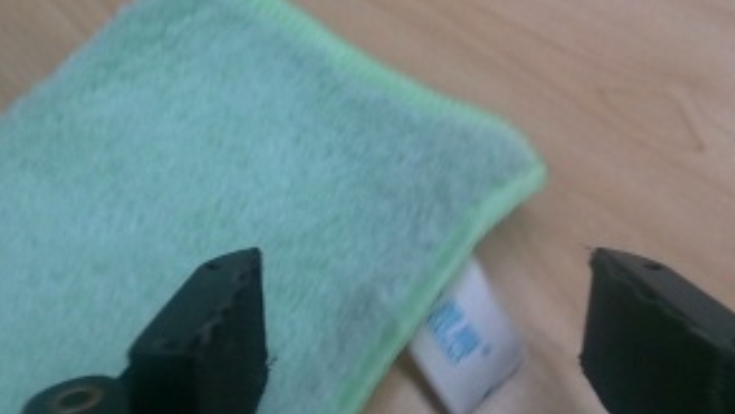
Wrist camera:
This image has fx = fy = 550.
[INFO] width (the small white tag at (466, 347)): 2 cm
